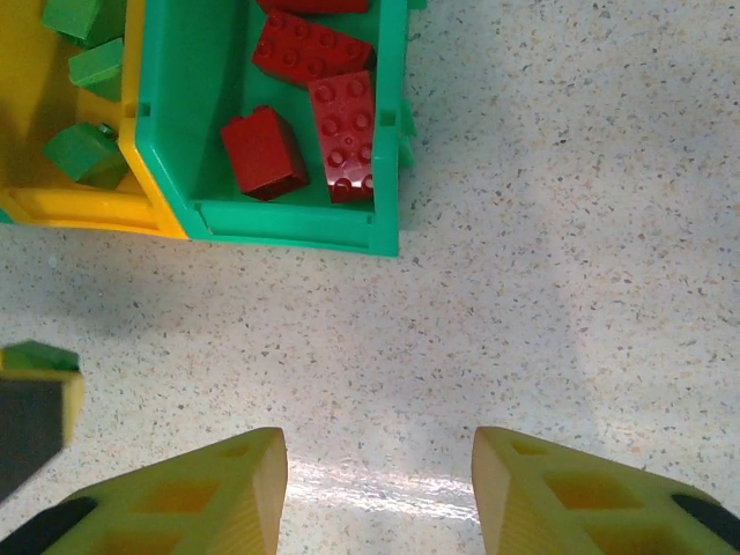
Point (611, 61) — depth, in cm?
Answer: Around 23.8cm
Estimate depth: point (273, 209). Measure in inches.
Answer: Around 9.1in
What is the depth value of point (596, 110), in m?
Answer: Around 0.241m
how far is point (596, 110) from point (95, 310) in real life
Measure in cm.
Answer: Around 33.6cm
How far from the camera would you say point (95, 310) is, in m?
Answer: Around 0.308m
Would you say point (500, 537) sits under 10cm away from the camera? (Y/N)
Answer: Y
